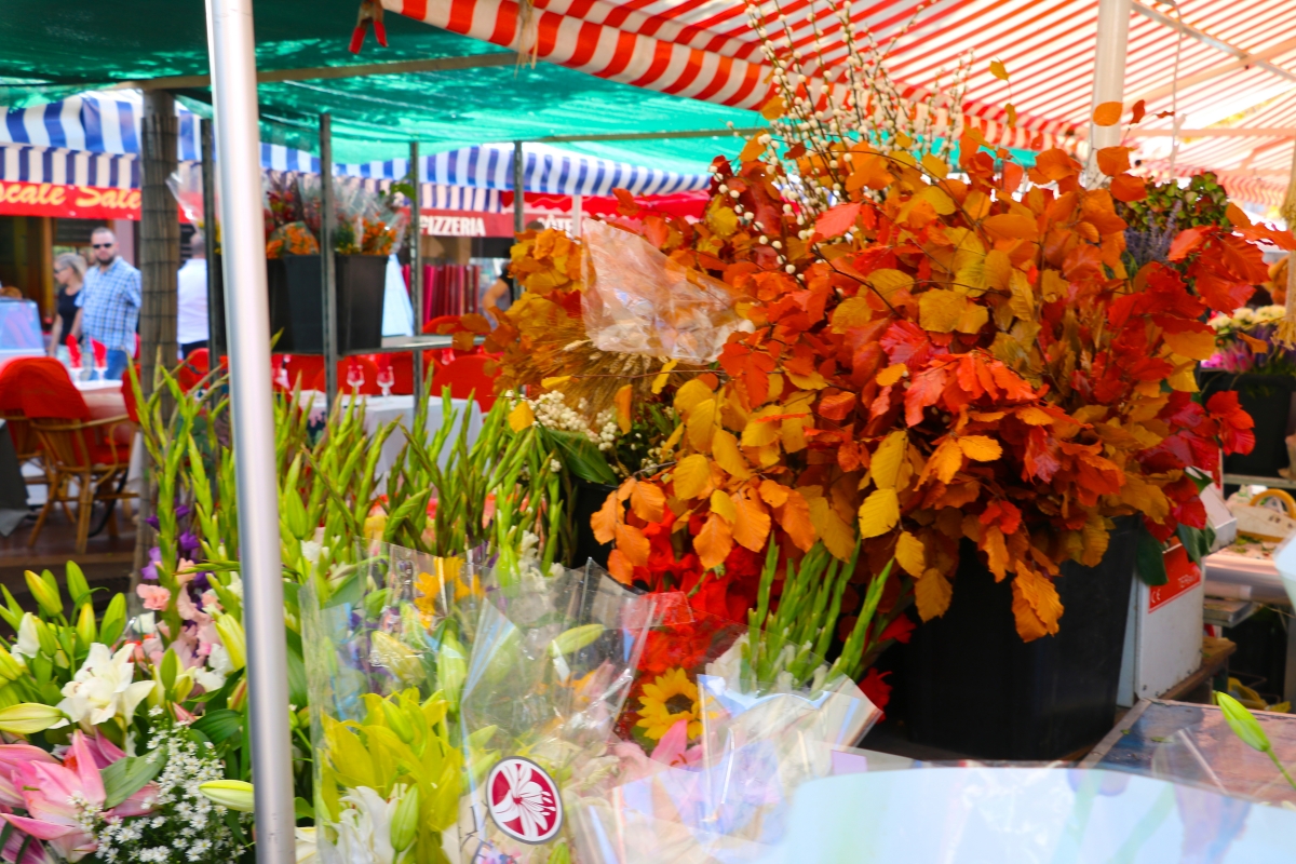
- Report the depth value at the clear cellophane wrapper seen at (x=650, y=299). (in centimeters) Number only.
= 307.2
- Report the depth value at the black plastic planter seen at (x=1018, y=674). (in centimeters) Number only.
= 298.6
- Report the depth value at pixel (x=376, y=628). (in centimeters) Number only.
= 269.8
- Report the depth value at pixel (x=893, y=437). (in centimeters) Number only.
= 287.8
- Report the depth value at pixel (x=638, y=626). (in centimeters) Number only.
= 265.8
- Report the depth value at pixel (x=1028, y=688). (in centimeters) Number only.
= 298.5
